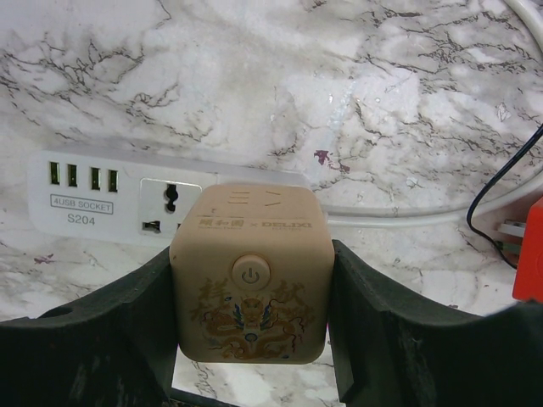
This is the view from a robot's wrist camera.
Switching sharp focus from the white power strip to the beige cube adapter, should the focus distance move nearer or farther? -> Nearer
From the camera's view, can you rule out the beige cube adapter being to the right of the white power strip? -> No
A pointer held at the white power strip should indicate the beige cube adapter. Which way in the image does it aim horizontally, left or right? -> Right
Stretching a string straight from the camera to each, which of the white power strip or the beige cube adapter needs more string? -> The white power strip
